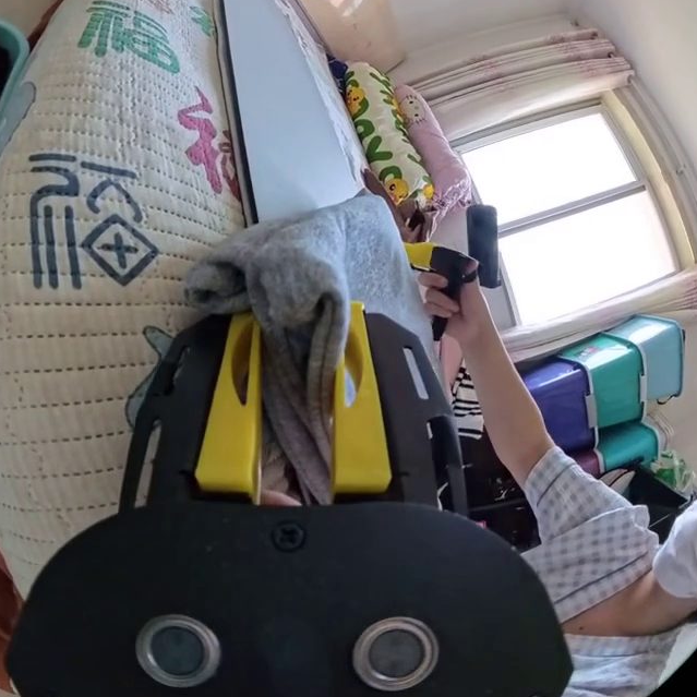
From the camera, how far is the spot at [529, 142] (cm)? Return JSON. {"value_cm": 180.9}
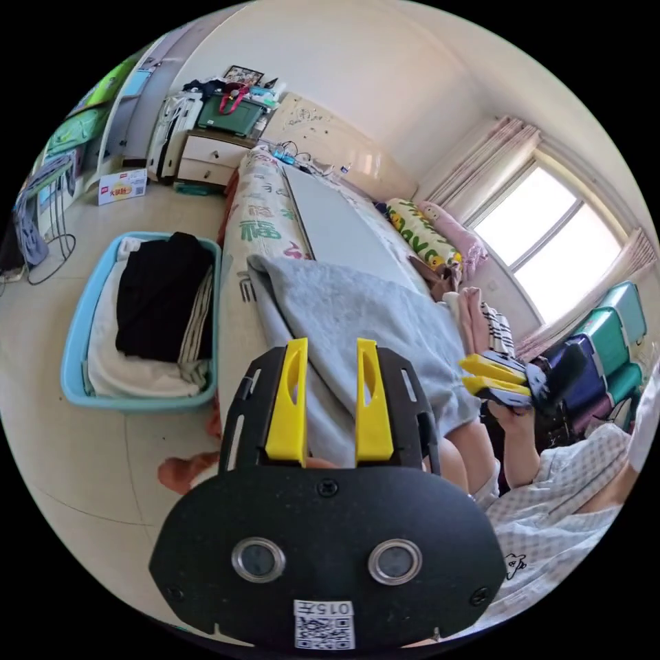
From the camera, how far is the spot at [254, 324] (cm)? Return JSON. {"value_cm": 24.6}
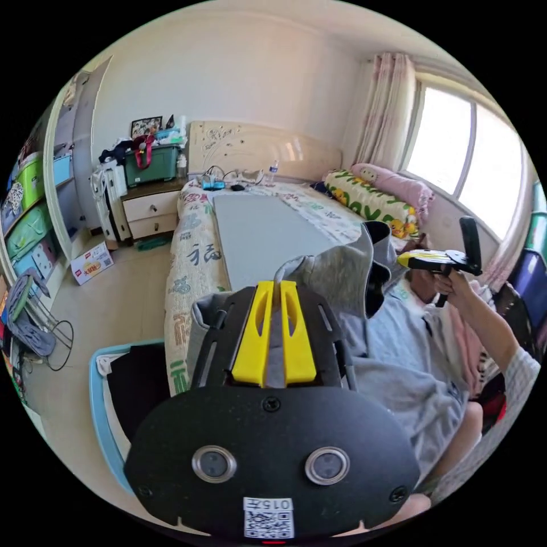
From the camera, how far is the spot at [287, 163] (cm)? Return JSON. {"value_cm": 162.4}
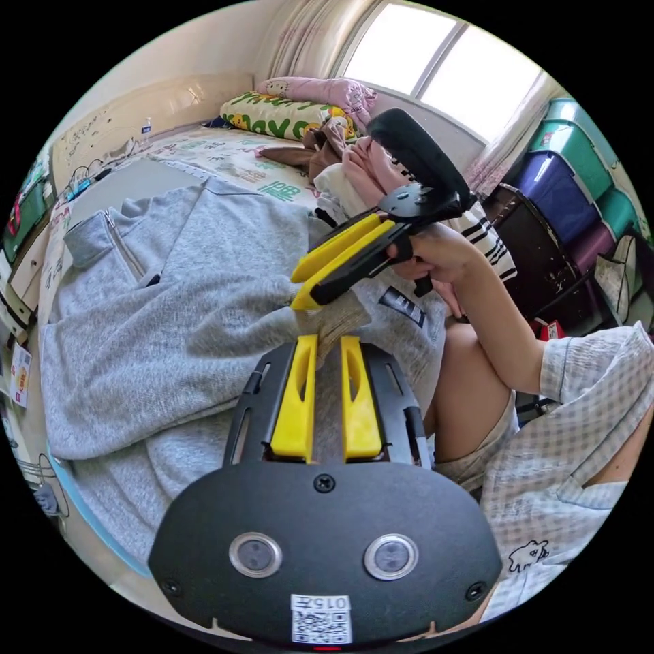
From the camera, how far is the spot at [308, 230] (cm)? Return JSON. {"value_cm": 29.7}
